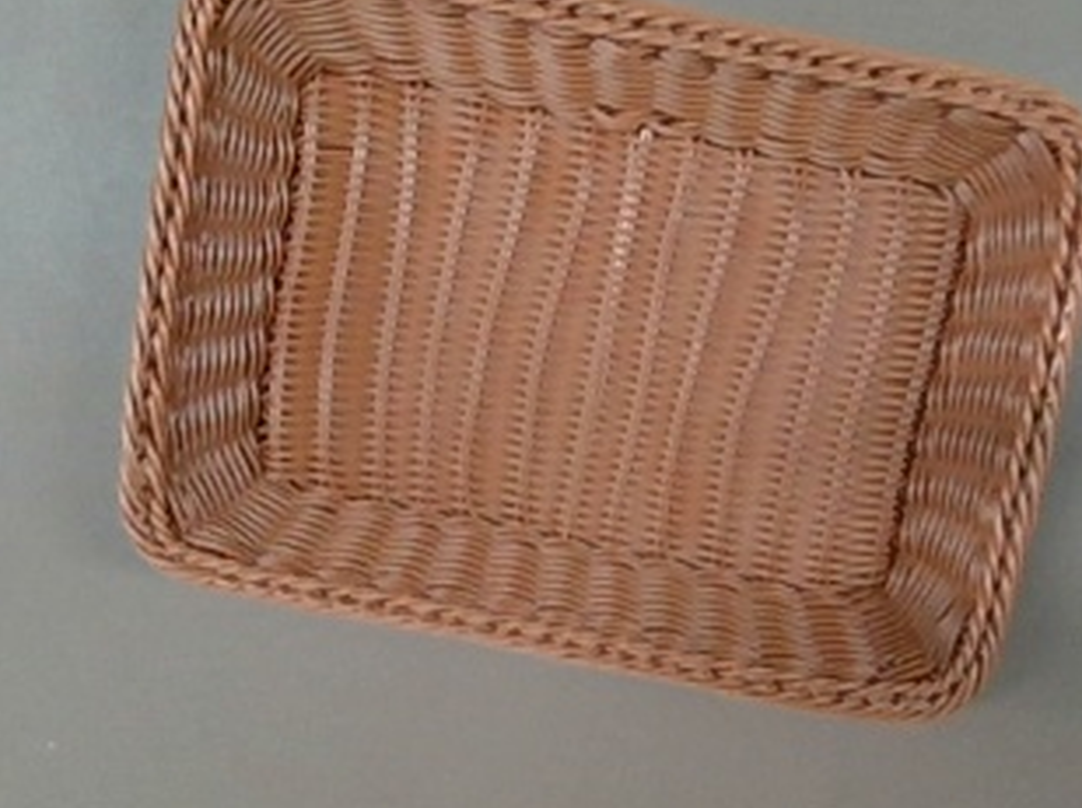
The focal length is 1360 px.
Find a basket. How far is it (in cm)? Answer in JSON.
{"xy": [586, 327], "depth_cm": 56.3}
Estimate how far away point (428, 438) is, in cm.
57.2
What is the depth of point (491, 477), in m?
0.575
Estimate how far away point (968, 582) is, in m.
0.529
